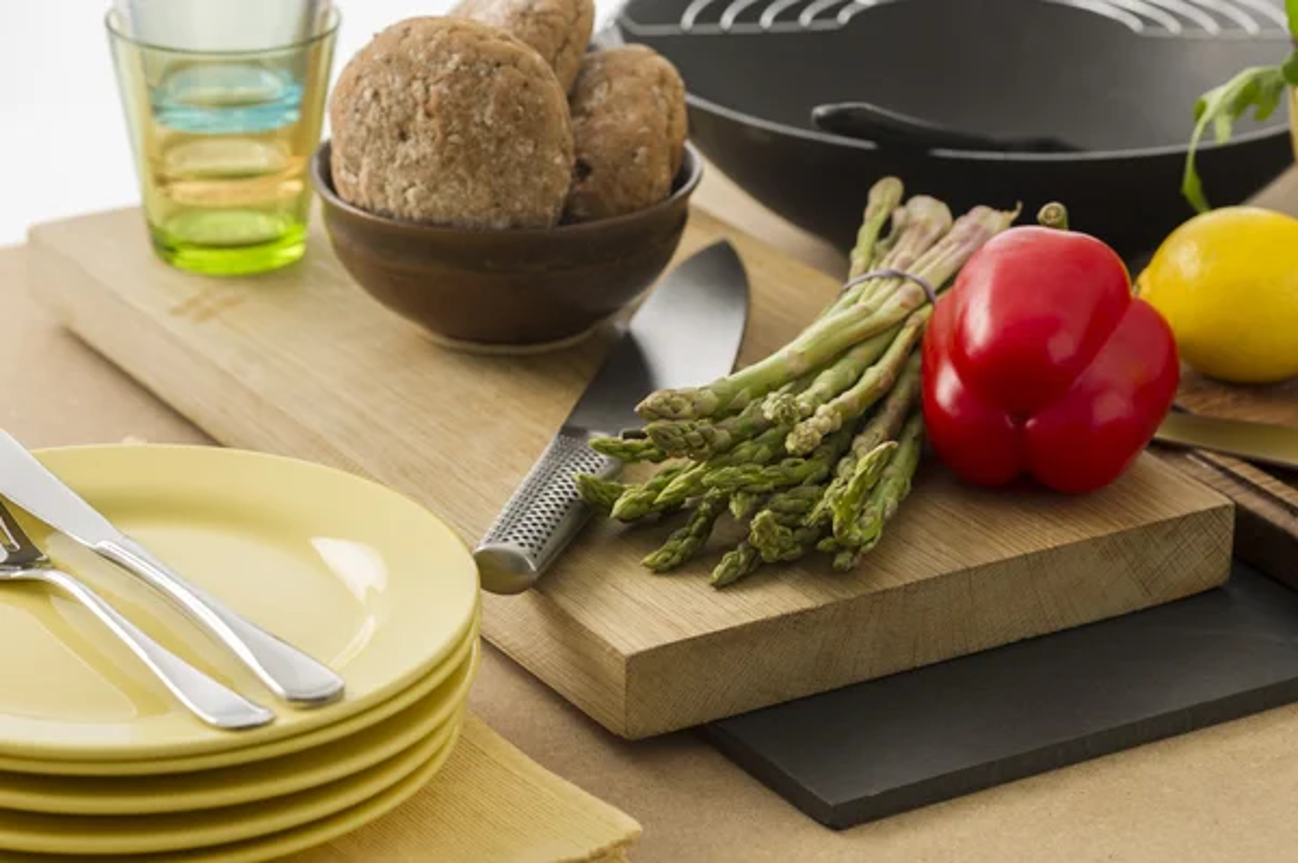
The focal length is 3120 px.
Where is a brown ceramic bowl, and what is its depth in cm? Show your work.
Location: (507, 267)
Edge pixels: (347, 267), (667, 262)
Apparent size = √((667 − 347)² + (267 − 262)²) = 320 px
Real size ≈ 11.6 cm
Distance = focal length × real size / apparent size = 3120 × 11.6 / 320 = 113.1 cm
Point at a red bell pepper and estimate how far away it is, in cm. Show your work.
Location: (1045, 364)
Edge pixels: (1030, 474), (1063, 232)
Apparent size = √((1063 − 1030)² + (474 − 232)²) = 244 px
Real size ≈ 8.1 cm
Distance = focal length × real size / apparent size = 3120 × 8.1 / 244 = 103.6 cm
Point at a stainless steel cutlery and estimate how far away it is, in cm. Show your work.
Location: (611, 405)
Edge pixels: (487, 587), (734, 249)
Apparent size = √((734 − 487)² + (587 − 249)²) = 419 px
Real size ≈ 14.9 cm
Distance = focal length × real size / apparent size = 3120 × 14.9 / 419 = 110.9 cm
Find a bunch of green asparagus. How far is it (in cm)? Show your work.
Location: (808, 412)
Edge pixels: (656, 572), (989, 208)
Apparent size = √((989 − 656)² + (572 − 208)²) = 493 px
Real size ≈ 16.2 cm
Distance = focal length × real size / apparent size = 3120 × 16.2 / 493 = 102.5 cm
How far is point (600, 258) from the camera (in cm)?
112.6
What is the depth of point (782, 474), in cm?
100.9
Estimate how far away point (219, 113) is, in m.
1.22
